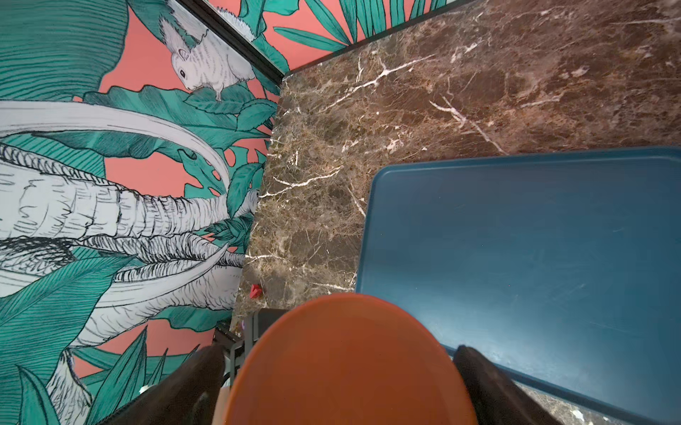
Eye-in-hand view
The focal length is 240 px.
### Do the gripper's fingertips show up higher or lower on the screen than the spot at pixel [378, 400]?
The gripper's fingertips are higher in the camera image.

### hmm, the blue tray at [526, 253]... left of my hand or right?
I'm going with right.

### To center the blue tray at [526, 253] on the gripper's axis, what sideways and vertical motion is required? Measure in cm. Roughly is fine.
Move the gripper 24 cm right and 9 cm down.

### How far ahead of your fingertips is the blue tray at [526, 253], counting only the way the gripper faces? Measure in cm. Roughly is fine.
About 20 cm, forward only.

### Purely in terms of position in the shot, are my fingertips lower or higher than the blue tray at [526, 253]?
The fingertips are lower in the shot.

